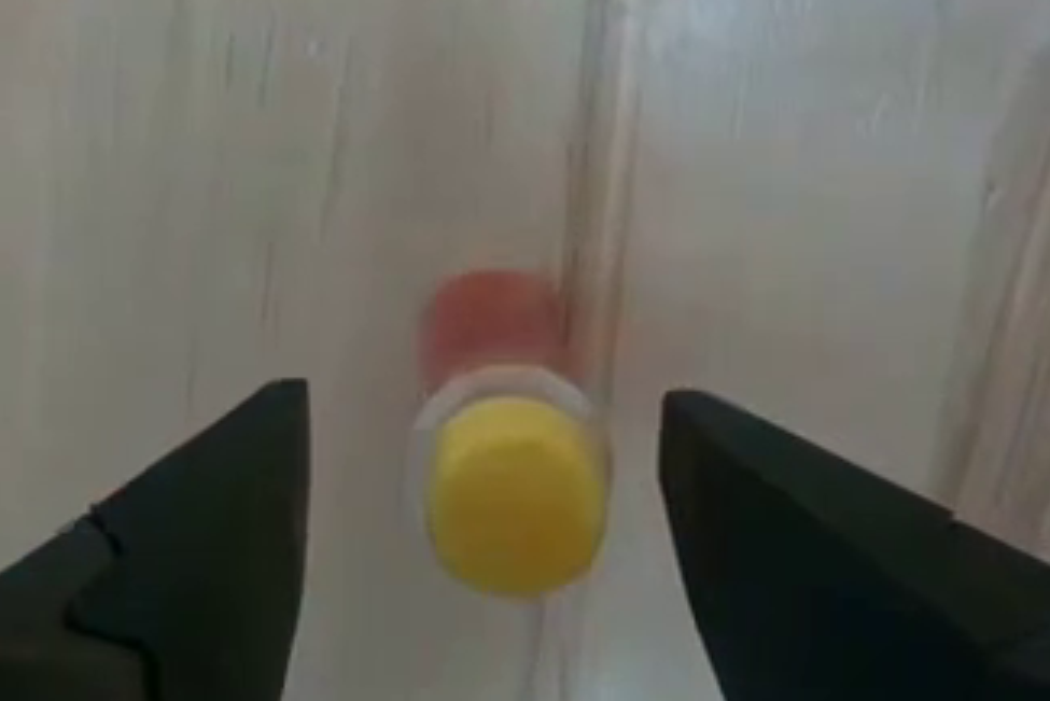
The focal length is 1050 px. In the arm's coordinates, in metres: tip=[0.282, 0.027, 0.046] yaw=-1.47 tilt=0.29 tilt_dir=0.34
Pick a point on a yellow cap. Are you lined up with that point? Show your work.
Yellow cap: at (512, 476)
Going straight down, the gripper lands at: (490, 428)
Gap right in the picture ≈ 0.001 m
Gap up in the picture ≈ 0.001 m
Picture right, in the arm's axes = (cos(yaw), sin(yaw)) = (cos(-1.47), sin(-1.47)) = (0.101, -0.995)
Picture up, in the arm's axes = (-sin(yaw), cos(yaw)) = (0.995, 0.101)
Move = gap right * picture right + gap up * picture up = 0.001 * (0.101, -0.995) + 0.001 * (0.995, 0.101) = (0.001, -0.001) m
Target = tip + move = (0.282, 0.027) + (0.001, -0.001) = (0.283, 0.026) m
Distance to move = sqrt(0.001^2 + (-0.001)^2) = 0.001 m
Lined up (within 0.02 m)? 0.001 < 0.02, so yes
